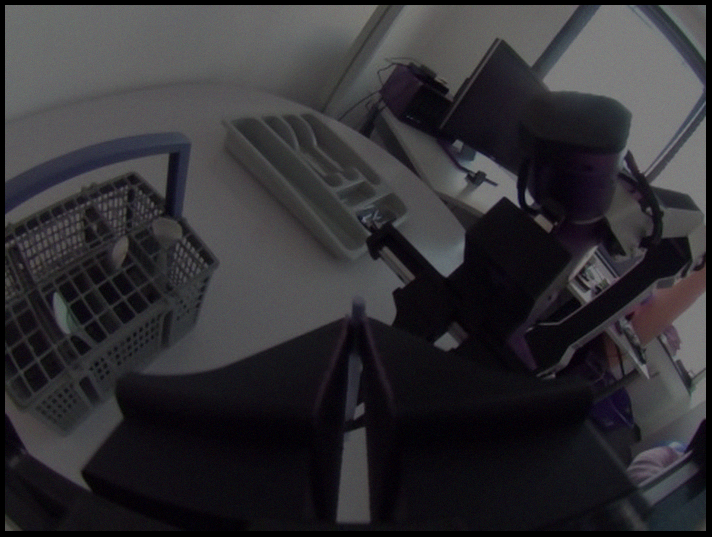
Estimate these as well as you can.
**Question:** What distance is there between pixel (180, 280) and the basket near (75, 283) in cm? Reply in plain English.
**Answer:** Estimated: 9.3 cm.

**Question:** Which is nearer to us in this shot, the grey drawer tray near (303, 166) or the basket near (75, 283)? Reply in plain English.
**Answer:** The basket, by the look of it.

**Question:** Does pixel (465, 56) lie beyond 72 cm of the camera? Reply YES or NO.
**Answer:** YES.

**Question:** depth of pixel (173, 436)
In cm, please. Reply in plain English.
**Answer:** About 3.9 cm.

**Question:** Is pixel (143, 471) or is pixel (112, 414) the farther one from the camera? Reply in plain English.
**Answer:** That's pixel (112, 414).

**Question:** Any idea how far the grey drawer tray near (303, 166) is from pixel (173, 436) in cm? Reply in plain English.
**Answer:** Estimated: 59.2 cm.

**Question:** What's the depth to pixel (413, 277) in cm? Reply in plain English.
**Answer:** It's roughly 19.2 cm from the lens.

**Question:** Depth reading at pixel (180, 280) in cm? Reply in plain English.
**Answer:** I'd estimate 25.1 cm.

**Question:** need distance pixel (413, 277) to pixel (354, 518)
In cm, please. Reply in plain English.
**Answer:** Roughly 29.4 cm in a straight line.

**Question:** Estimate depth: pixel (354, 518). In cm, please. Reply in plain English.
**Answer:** Maybe 29.2 cm.

